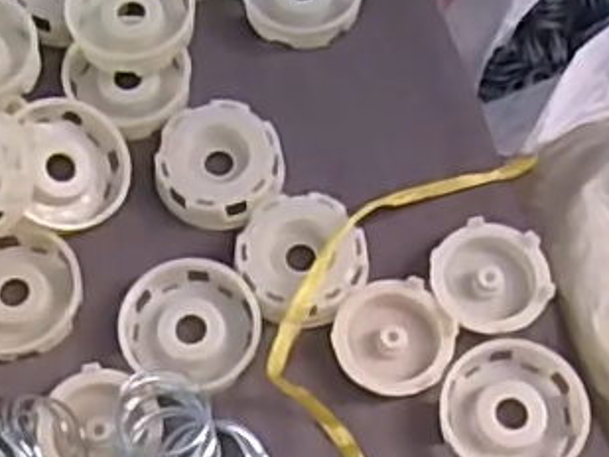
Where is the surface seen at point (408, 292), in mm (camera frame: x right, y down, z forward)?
(46, 28, 494)

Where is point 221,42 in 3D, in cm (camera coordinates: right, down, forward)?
(-4.2, -9.4, 56.4)

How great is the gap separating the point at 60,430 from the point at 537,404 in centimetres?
20.4

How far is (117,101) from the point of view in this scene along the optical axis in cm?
54.6

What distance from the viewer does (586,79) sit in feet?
2.344

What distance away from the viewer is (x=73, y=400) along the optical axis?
1.558 feet

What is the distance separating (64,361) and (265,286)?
0.315ft

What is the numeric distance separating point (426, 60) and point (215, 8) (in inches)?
4.43

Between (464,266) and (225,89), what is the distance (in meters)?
0.144

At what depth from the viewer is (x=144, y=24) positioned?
0.535 m

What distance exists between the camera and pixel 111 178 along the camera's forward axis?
0.525 metres

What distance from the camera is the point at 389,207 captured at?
19.88 inches

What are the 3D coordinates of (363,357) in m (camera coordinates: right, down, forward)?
(0.026, 0.057, 0.490)

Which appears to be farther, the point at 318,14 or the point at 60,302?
the point at 318,14

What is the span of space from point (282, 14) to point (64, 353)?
0.202 meters

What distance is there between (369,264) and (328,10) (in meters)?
0.139

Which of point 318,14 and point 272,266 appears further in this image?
point 318,14

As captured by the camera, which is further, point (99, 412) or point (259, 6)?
point (259, 6)

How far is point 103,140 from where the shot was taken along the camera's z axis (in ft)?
1.746

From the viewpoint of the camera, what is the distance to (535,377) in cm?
48.8

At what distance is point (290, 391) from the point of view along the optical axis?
1.542ft
